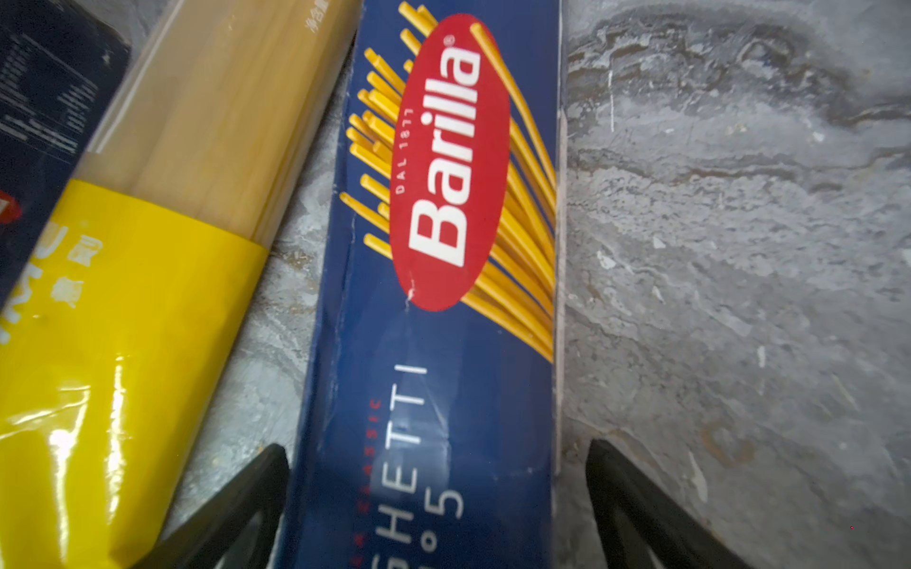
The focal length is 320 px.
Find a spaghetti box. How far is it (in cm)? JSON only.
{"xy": [422, 479], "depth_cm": 7.2}
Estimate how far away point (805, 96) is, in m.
0.119
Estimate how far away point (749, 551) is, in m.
0.092
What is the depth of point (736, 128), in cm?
12.0
